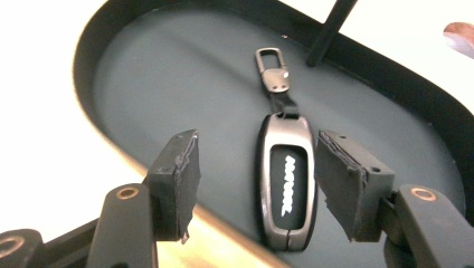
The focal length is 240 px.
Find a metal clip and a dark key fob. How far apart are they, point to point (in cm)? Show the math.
Metal clip: at (275, 79), depth ~ 18.8 cm
Dark key fob: at (288, 187), depth ~ 15.2 cm
Offset in the image plane ~ 7.5 cm
Depth offset = 18.8 - 15.2 = 3.6 cm
Total distance = sqrt(offset in the image plane**2 + depth offset**2) = sqrt(7.5**2 + 3.6**2) = 8.3 cm
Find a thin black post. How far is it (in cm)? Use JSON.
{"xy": [338, 20], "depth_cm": 15.7}
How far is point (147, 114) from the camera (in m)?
0.182
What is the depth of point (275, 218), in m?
0.147
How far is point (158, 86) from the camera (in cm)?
18.9
